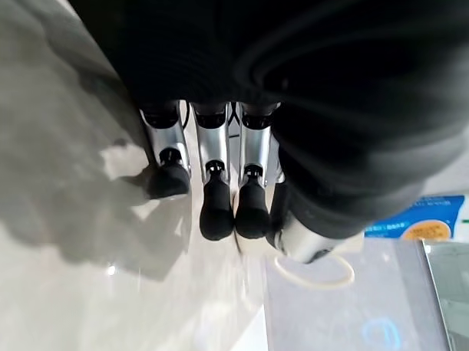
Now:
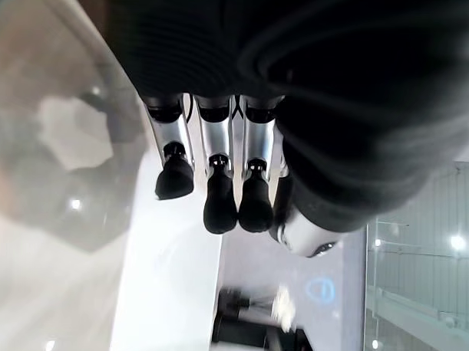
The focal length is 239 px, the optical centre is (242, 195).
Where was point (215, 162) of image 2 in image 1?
moved
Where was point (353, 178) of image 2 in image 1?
on the gripper
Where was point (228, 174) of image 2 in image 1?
moved
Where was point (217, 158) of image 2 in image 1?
moved
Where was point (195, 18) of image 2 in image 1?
on the gripper
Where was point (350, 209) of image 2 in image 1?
on the gripper
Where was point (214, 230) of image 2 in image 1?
moved
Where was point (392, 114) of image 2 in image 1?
on the gripper
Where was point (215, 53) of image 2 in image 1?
on the gripper
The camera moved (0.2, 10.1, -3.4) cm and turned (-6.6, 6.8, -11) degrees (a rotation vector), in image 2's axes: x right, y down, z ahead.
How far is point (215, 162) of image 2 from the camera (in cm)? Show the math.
Same point in image 1: it moved, so can't triangulate
Depth ≈ 15.5 cm
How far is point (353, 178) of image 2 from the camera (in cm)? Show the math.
Same point in image 1: it moves with the camera, so can't triangulate
Depth ≈ 6.4 cm
